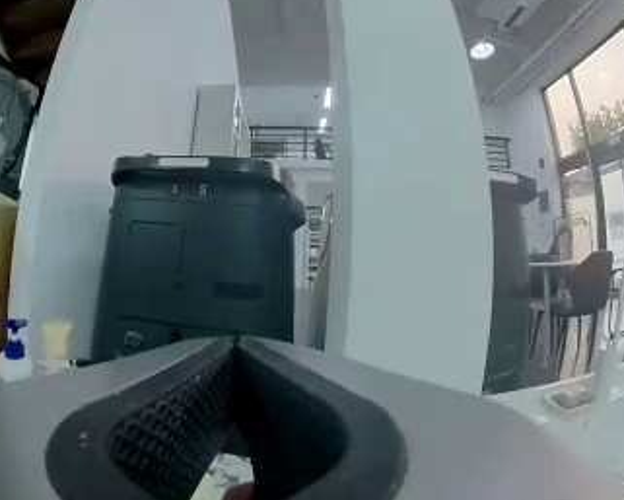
1. Where in the image can you see any bin?
x=193, y=253
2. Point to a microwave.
Microwave not visible
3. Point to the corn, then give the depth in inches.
No corn visible
